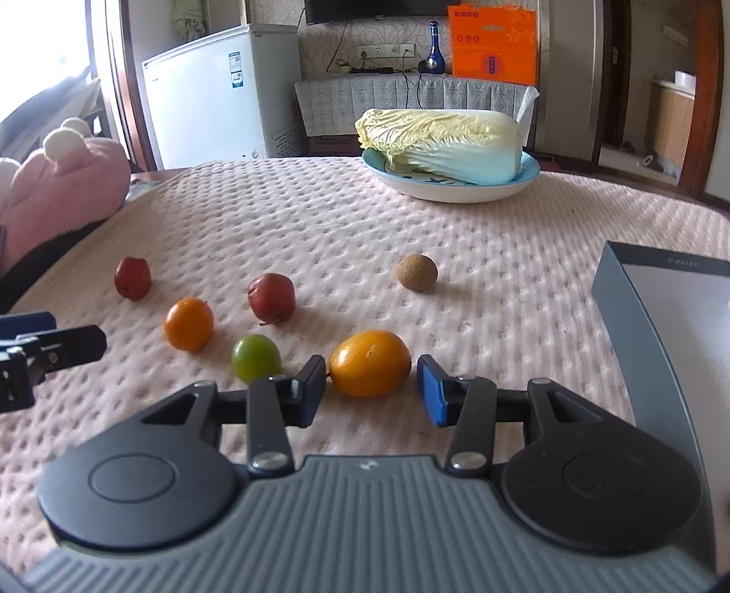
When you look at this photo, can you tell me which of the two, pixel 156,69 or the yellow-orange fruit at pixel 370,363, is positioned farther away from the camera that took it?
Pixel 156,69.
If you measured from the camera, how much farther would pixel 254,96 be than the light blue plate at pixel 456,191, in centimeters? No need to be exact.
114 cm.
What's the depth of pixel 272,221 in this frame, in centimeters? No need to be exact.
Estimated at 32 cm.
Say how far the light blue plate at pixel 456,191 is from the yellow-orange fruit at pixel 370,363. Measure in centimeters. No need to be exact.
approx 20 cm
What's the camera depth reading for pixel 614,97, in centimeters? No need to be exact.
Maybe 221 cm.
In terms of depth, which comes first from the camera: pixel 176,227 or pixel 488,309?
Looks like pixel 488,309.
